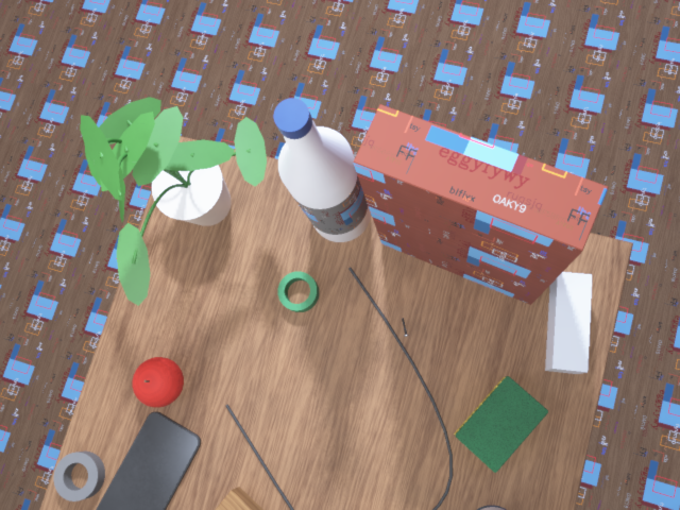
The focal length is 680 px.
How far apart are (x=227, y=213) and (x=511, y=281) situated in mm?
371

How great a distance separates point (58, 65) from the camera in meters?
2.025

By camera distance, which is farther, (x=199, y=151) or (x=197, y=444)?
(x=197, y=444)

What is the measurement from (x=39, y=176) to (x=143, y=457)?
1.386m

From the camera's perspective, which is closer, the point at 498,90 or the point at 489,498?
the point at 489,498

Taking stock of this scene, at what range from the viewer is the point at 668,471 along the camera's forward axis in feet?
5.118

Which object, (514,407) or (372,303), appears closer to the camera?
(514,407)

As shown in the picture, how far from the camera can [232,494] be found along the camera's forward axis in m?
0.765

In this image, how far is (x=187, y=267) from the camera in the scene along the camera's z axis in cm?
86.6

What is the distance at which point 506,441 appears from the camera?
0.731 meters

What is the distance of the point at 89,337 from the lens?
5.997 feet

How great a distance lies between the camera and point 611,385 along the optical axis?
1617 millimetres

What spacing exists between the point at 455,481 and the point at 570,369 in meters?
0.183

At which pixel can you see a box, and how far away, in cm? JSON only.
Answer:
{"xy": [474, 204], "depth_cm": 53.0}

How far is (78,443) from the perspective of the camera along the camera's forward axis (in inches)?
32.95

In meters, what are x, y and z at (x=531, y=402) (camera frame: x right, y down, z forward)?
(0.209, 0.160, 0.735)

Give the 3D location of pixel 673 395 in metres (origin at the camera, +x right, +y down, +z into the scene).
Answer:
(0.786, 0.332, 1.593)

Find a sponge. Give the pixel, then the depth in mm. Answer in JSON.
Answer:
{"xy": [500, 423], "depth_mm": 735}

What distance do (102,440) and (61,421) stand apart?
1.076 metres
